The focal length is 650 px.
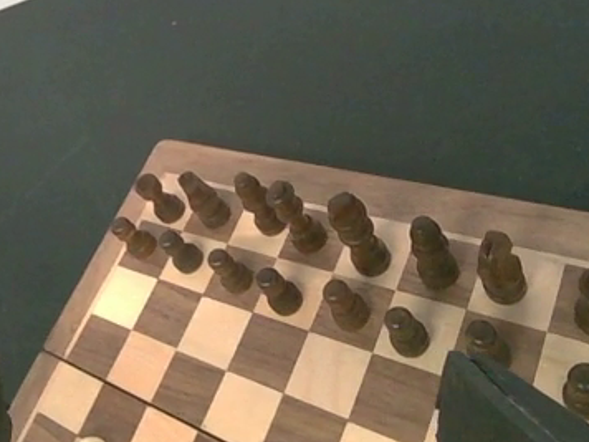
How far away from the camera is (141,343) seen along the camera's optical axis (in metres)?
0.327

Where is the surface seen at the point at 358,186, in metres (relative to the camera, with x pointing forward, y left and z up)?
(0.330, -0.031, 0.018)

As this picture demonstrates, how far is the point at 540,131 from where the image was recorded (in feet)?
1.102

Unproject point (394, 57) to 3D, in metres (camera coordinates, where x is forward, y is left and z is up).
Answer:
(0.393, -0.059, 0.098)

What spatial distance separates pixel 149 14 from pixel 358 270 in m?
0.314

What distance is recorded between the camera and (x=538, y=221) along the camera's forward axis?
290 mm

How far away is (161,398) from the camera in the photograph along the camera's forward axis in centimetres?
30.8

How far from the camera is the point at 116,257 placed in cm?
36.1

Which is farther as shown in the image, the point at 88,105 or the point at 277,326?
the point at 88,105

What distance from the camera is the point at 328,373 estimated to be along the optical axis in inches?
11.32

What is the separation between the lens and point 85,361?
33.3 cm

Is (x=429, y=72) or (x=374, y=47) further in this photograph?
(x=374, y=47)

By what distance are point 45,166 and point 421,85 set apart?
272 millimetres

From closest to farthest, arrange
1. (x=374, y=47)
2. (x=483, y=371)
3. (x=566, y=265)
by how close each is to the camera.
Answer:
(x=483, y=371)
(x=566, y=265)
(x=374, y=47)

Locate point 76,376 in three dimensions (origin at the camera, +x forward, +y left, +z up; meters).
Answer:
(0.330, 0.113, -0.081)

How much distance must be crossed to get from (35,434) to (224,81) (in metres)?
0.248

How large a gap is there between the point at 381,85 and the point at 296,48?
0.235 feet

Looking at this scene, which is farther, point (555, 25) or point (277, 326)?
point (555, 25)

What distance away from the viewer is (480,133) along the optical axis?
1.139 ft

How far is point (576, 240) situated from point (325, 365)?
11.5 centimetres

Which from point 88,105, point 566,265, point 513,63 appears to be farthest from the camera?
point 88,105

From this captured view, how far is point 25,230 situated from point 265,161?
0.629 ft

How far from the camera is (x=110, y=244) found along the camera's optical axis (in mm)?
368
